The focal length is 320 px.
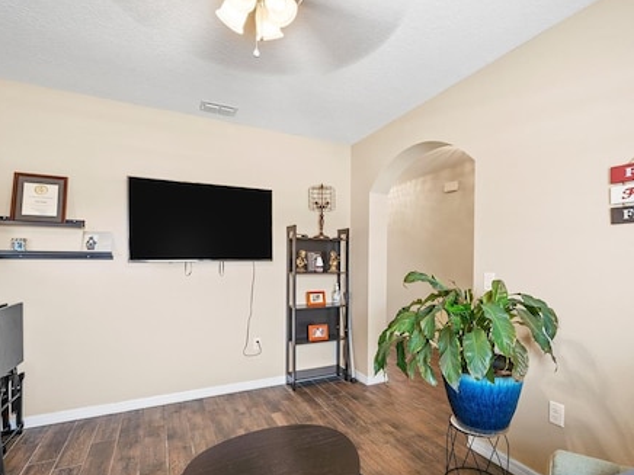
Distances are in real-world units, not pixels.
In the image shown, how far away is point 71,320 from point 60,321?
0.24 feet

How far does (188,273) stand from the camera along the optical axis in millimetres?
3016

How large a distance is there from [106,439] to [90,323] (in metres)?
0.90

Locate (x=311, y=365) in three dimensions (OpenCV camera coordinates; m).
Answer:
(-0.05, 1.41, 3.45)

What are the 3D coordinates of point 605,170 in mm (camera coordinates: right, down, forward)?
(1451, -329, 1582)

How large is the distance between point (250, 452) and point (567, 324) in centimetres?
177

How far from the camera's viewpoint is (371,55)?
2113 mm

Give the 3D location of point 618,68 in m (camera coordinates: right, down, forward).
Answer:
(1.47, -0.81, 1.56)

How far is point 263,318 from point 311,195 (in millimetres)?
1392

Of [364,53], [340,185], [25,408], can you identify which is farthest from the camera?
[340,185]

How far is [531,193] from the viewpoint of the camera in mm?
1906

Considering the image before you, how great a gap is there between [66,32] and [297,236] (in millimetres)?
2148

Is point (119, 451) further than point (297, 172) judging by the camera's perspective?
No

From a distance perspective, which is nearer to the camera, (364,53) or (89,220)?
(364,53)

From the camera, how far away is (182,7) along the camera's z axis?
178 cm

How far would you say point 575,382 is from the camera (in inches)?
64.3

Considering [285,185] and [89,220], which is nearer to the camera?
[89,220]

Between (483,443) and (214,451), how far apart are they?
1758 mm

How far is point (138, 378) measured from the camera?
2801mm

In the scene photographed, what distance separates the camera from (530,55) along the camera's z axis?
1.95 metres

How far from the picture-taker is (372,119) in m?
3.08

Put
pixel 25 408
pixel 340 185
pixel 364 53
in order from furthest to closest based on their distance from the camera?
pixel 340 185, pixel 25 408, pixel 364 53

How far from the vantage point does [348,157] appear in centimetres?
379
